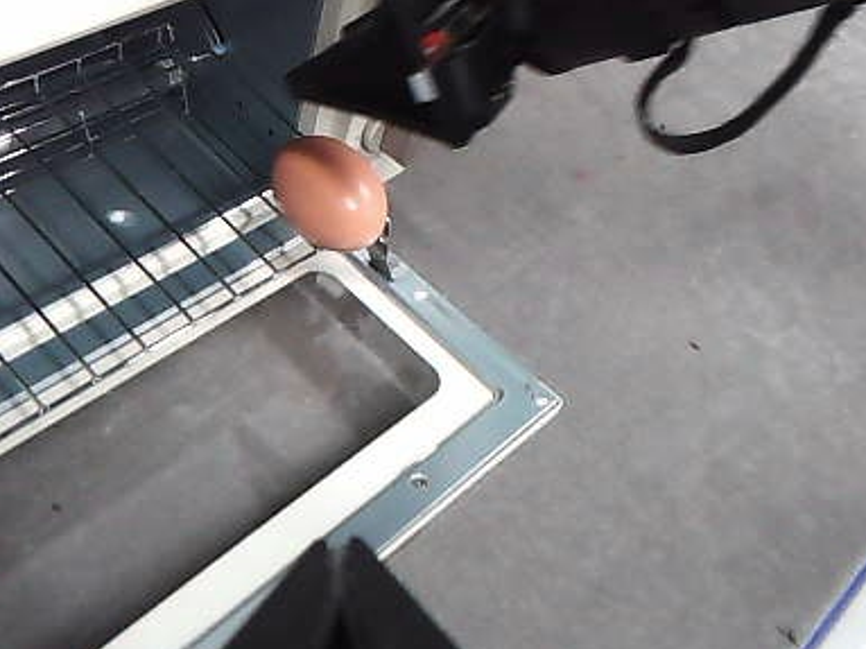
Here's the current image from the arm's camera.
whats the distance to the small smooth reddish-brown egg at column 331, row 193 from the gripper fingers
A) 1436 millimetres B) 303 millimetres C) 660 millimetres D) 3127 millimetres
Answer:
B) 303 millimetres
